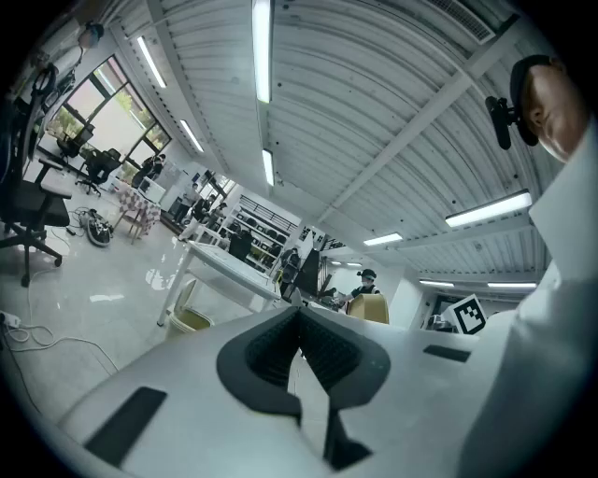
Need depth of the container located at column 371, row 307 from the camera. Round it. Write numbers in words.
twenty-four centimetres

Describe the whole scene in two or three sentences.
A wide fisheye view shows a bright workshop or lab with a ribbed white ceiling, long strip lights and a shiny pale floor. Dark gripper jaws are in the foreground, with a person wearing a dark head strap close by on the right and another person farther back. Office chairs stand near a large window on the left, and there are tables and filled shelves beyond.

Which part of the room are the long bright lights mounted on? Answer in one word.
Ceiling

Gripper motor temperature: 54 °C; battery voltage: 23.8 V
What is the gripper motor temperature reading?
The gripper motor temperature is 54 °C.

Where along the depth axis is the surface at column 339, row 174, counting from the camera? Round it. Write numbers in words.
two hundred fifty-three centimetres

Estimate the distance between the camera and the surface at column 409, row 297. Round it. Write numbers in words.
three hundred eighty-six centimetres

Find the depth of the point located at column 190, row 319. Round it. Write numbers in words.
seventy-five centimetres

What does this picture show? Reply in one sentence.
It shows a fisheye view from a gripper in a busy indoor workspace with tables, chairs, shelves and people.

